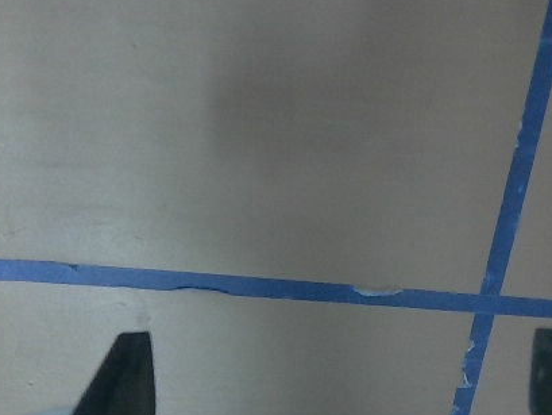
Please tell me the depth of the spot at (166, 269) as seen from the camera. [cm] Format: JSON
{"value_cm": 27.6}
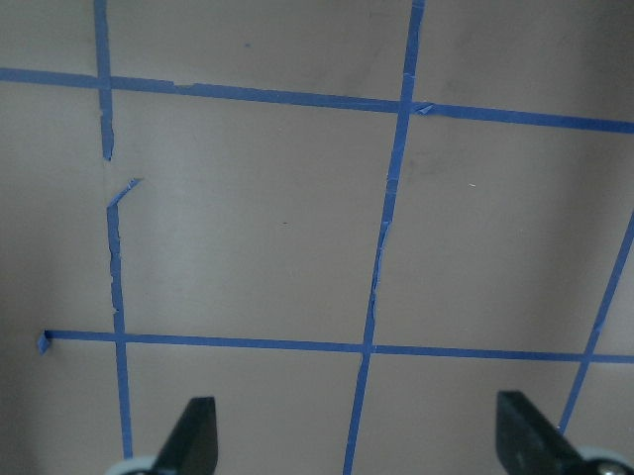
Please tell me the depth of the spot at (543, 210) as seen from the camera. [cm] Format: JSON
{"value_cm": 42.2}
